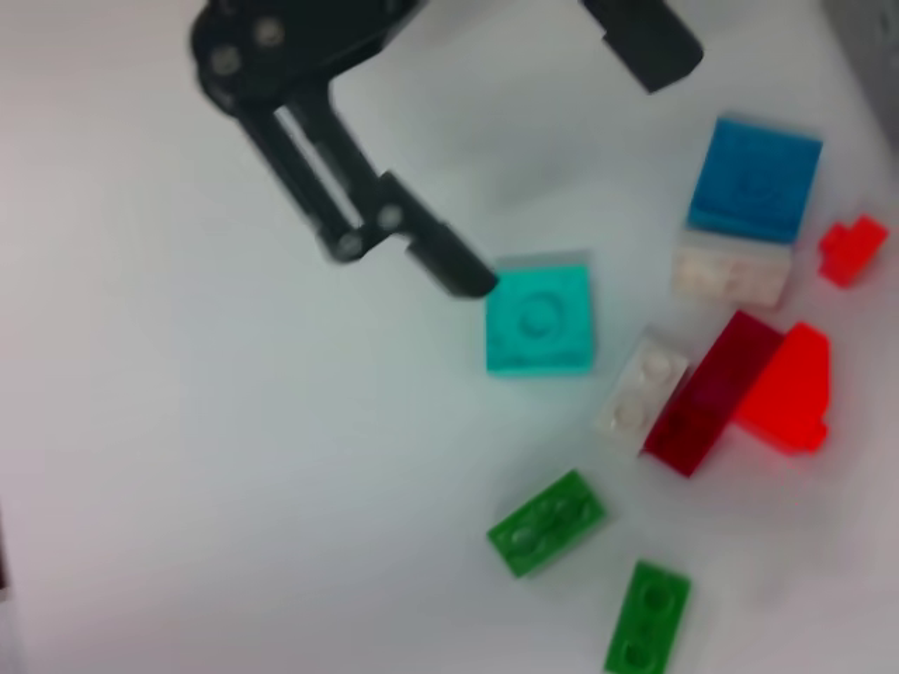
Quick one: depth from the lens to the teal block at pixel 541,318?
Looks like 256 mm.

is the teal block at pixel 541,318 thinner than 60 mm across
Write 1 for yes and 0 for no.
1

